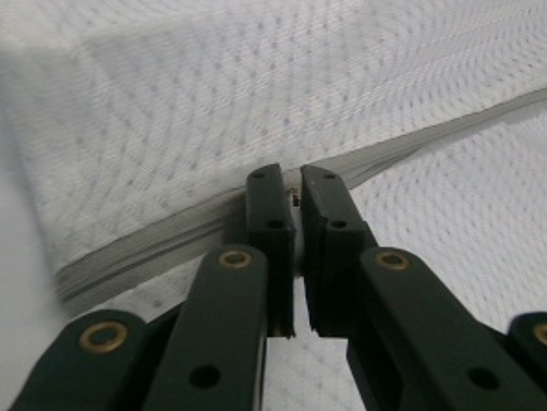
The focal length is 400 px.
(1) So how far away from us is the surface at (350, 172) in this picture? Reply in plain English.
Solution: The camera sees the surface at (350, 172) at a depth of 0.14 m.
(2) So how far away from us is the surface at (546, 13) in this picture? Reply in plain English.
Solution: The camera sees the surface at (546, 13) at a depth of 0.22 m.
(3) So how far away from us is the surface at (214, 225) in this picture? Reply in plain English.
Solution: The camera sees the surface at (214, 225) at a depth of 0.11 m.
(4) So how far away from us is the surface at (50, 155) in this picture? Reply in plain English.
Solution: The camera sees the surface at (50, 155) at a depth of 0.11 m.
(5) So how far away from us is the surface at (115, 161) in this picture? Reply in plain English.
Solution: The camera sees the surface at (115, 161) at a depth of 0.10 m.
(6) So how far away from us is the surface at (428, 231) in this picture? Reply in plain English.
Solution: The camera sees the surface at (428, 231) at a depth of 0.17 m.
